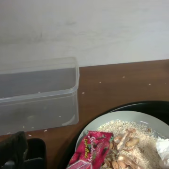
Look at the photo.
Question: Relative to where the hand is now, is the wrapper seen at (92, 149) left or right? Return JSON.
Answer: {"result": "left"}

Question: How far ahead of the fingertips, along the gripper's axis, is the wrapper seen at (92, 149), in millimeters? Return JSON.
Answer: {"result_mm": 98}

